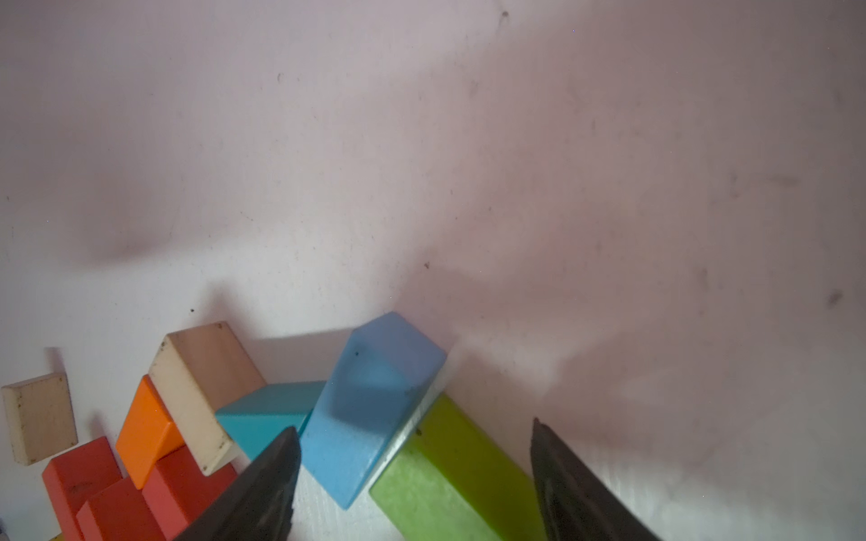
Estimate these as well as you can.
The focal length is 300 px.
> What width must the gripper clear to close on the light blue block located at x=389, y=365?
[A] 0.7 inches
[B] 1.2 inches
B
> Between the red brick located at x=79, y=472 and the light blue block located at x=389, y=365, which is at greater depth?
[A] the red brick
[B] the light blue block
A
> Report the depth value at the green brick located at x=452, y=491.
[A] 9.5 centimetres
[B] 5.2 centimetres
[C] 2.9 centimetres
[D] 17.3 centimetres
A
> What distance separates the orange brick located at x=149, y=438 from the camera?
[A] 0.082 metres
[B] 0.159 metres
B
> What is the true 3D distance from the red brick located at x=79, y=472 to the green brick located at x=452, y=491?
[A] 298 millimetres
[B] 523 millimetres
A
